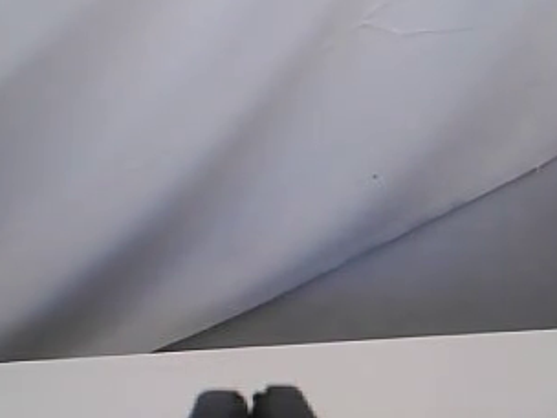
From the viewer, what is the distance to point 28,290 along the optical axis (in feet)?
3.14

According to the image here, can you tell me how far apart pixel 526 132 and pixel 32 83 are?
0.52 metres

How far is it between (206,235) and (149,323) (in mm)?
120

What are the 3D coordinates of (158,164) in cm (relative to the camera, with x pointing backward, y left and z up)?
(-93.9, 12.5, 4.7)

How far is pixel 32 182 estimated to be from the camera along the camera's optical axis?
3.038ft

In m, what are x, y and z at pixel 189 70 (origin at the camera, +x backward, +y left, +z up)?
(-0.919, 0.090, 0.140)

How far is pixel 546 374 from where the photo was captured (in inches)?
25.22

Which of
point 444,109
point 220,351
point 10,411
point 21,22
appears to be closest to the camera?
point 10,411

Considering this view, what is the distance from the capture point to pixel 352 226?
0.99 meters

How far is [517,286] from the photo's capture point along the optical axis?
1038mm

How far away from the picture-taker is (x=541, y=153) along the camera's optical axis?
994 millimetres

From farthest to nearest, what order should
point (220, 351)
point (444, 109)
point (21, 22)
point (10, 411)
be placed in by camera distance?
1. point (444, 109)
2. point (21, 22)
3. point (220, 351)
4. point (10, 411)

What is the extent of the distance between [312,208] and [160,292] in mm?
190

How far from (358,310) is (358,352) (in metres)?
0.34

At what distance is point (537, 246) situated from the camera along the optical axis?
1.02m

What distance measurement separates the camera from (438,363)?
662 mm

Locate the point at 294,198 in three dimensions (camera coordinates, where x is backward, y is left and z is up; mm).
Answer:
(-968, -17, 11)

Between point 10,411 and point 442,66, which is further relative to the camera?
point 442,66

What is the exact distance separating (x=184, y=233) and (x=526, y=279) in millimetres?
393

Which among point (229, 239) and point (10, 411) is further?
point (229, 239)

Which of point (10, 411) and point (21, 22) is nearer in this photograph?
point (10, 411)

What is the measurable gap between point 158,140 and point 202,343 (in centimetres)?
24.0

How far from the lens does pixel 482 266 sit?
3.359 ft
